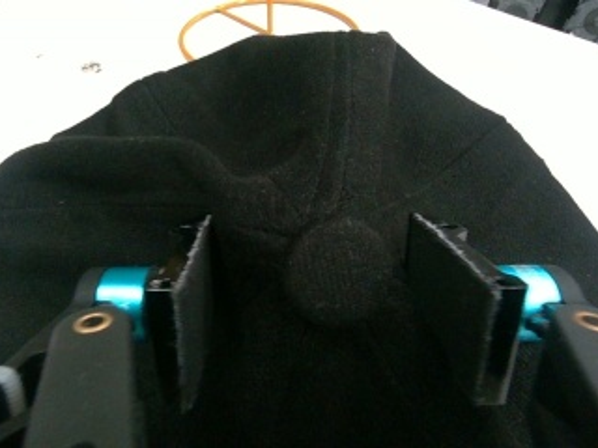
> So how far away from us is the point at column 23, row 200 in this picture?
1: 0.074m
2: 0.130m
2
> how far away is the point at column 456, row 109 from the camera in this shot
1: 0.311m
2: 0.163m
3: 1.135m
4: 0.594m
2
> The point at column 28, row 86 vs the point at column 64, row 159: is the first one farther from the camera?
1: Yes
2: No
1
